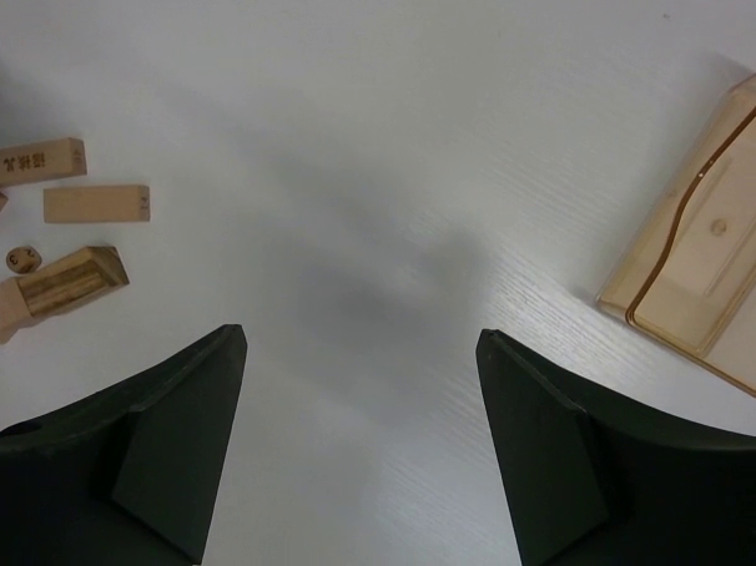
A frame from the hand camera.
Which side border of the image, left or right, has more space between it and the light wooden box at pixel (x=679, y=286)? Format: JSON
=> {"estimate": "left"}
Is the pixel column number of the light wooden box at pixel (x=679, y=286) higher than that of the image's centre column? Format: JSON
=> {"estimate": "yes"}
